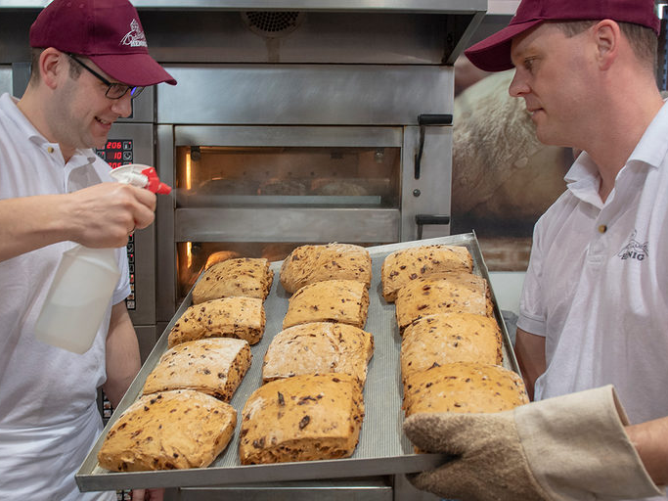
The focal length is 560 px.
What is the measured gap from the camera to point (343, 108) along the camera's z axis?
274 centimetres

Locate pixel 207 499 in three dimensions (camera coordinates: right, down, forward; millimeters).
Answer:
(-416, 820, 1838)

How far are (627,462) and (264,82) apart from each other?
2320mm

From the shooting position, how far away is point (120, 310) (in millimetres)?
1853

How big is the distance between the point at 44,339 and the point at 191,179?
5.48 ft

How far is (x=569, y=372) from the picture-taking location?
51.9 inches

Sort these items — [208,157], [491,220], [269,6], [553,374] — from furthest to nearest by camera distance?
1. [491,220]
2. [208,157]
3. [269,6]
4. [553,374]

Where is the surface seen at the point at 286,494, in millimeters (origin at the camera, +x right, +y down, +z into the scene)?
(-164, 832, 1905)

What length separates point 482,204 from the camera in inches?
140

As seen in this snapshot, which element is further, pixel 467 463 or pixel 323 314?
pixel 323 314

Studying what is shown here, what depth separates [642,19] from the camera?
1.21 metres

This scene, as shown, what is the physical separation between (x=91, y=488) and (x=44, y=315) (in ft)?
1.28

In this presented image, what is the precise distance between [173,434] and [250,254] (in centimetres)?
170

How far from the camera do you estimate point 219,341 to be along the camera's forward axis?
1606mm

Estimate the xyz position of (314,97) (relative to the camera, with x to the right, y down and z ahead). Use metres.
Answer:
(-0.10, -0.75, 2.74)

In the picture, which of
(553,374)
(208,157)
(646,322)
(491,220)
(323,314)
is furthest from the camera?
(491,220)

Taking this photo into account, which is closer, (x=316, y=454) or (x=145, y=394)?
(x=316, y=454)

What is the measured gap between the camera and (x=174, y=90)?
2716 millimetres

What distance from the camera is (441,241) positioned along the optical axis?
2.27 m

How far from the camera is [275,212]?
2.76m

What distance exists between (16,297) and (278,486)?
1034mm

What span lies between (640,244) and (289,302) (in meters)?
1.16
